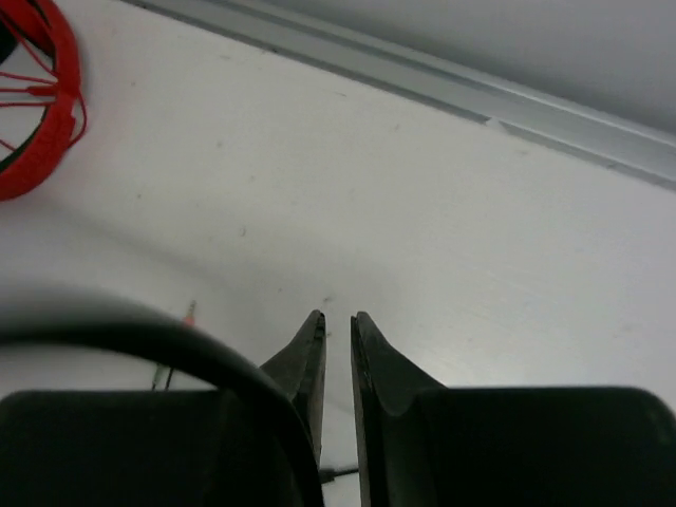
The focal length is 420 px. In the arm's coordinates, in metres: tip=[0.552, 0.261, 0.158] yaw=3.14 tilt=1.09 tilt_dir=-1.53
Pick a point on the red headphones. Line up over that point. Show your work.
Red headphones: pixel (36, 21)
Spot straight below the gripper: (359, 341)
Error right in the picture: about -0.252 m
Error up in the picture: about 0.253 m
Picture right, in the arm's axes = (cos(yaw), sin(yaw)) = (cos(3.14), sin(3.14)) = (-1.000, 0.002)
Picture up, in the arm's axes = (-sin(yaw), cos(yaw)) = (-0.002, -1.000)
Move = error right * picture right + error up * picture up = -0.252 * (-1.000, 0.002) + 0.253 * (-0.002, -1.000) = (0.251, -0.254) m
Target = tip + move = (0.552, 0.261) + (0.251, -0.254) = (0.803, 0.007) m
Distance to move = sqrt(0.251^2 + (-0.254)^2) = 0.357 m
Lined up before moving (within 0.02 m)? 0.357 >= 0.02, so no
